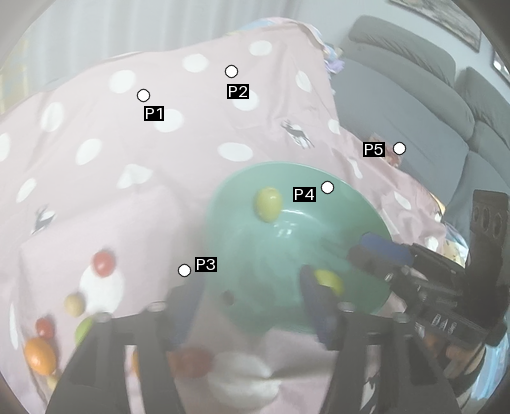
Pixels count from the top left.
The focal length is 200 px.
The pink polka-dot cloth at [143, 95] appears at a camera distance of three hundred fifty-three millimetres.
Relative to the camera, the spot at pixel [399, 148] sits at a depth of four hundred seventy-six millimetres.
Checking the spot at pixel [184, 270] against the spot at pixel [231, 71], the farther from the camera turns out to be the spot at pixel [231, 71].
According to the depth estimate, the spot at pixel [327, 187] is two hundred fifty-five millimetres from the camera.
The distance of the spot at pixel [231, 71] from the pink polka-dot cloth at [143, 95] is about two hundred forty-two millimetres.
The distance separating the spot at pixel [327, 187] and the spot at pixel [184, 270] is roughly two hundred eight millimetres.
